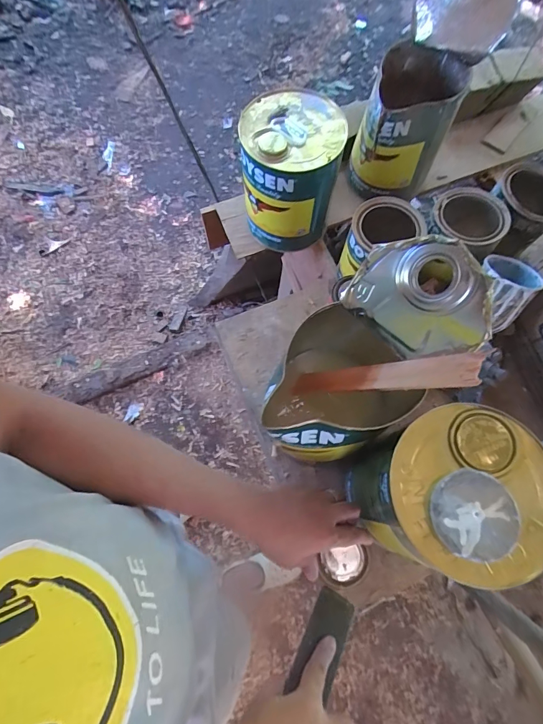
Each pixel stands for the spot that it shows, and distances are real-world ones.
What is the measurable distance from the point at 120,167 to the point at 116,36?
1.721 feet

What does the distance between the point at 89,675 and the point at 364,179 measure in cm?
78.2

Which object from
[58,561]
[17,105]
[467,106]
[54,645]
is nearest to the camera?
[54,645]

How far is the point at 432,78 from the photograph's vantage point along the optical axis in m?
0.65

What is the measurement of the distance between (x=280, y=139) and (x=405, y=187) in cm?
29.3

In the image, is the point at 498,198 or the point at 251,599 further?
the point at 251,599

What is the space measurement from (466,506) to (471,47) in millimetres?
659

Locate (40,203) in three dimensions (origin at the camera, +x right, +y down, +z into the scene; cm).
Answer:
(-96.0, -65.8, 157.5)

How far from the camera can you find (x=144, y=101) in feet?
5.58

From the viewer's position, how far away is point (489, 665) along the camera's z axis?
1131 mm

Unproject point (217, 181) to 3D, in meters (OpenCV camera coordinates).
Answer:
(-0.236, -0.792, 1.662)

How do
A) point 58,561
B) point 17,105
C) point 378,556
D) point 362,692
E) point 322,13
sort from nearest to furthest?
1. point 58,561
2. point 378,556
3. point 362,692
4. point 17,105
5. point 322,13

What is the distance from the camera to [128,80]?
65.70 inches

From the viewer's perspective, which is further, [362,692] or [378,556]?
[362,692]

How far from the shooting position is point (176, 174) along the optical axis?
167.7cm

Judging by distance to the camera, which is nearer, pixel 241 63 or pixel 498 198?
pixel 498 198

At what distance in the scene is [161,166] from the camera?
65.75 inches

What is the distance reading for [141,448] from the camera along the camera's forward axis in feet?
1.17

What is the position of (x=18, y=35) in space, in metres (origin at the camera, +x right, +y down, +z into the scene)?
(-1.011, -1.306, 1.519)

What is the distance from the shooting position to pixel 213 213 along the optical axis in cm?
77.6

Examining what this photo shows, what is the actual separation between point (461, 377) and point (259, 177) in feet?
1.41

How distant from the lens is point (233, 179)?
1.67m

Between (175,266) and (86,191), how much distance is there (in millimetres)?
501
